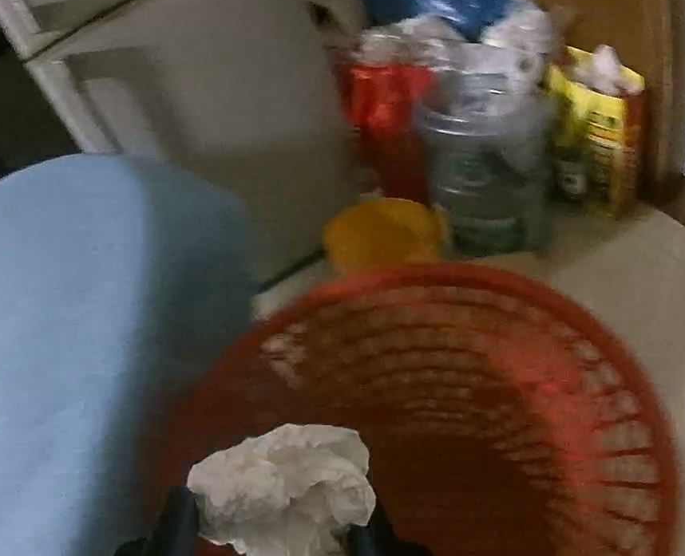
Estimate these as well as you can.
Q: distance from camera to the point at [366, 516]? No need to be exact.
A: Around 96 millimeters.
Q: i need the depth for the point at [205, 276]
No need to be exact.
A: Around 285 millimeters.
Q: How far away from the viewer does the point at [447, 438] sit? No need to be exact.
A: Around 327 millimeters.
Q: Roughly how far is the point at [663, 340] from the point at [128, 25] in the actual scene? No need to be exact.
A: Around 1090 millimeters.
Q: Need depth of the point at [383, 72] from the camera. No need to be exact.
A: Around 944 millimeters.
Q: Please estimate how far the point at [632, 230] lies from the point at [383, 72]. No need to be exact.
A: Around 649 millimeters.
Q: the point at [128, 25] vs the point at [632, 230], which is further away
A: The point at [632, 230].
